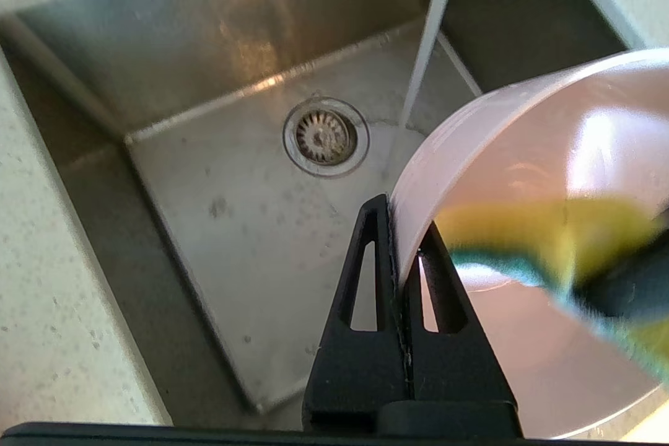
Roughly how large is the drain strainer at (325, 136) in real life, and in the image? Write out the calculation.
True size ≈ 11.3 cm
Endpoints: (283, 136), (368, 136)
Apparent size = 368 - 283 = 85 px
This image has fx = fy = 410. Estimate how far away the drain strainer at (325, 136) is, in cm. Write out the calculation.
Depth = focal length · true size / apparent size = 410 · 11.3 / 85 = 54.5 cm
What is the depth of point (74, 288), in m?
0.252
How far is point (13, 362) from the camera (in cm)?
23.5
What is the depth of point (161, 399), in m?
0.264
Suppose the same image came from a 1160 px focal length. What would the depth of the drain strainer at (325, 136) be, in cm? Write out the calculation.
Depth = focal length · true size / apparent size = 1160 · 11.3 / 85 = 154.2 cm
